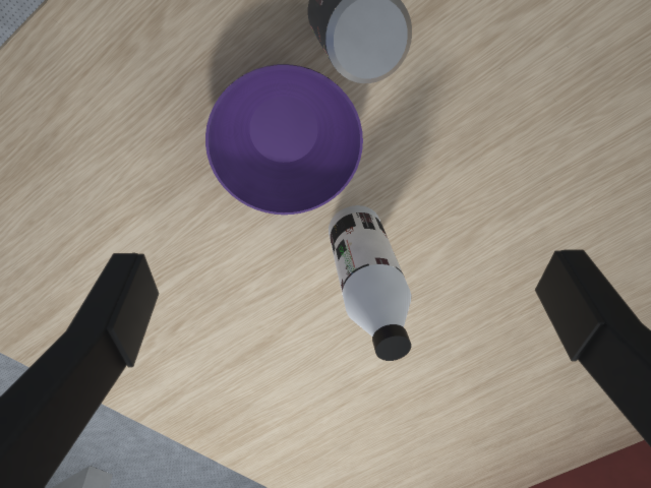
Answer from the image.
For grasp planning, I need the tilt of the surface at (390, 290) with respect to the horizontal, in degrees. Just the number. 64
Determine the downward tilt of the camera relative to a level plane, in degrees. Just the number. 54
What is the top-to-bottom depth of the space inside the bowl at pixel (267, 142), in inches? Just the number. 1.7
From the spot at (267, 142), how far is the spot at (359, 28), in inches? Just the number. 7.4
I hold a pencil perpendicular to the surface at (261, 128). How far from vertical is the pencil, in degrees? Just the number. 0
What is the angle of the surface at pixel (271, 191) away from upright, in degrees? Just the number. 40
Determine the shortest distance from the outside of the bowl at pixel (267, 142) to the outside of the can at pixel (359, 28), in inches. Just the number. 0.7
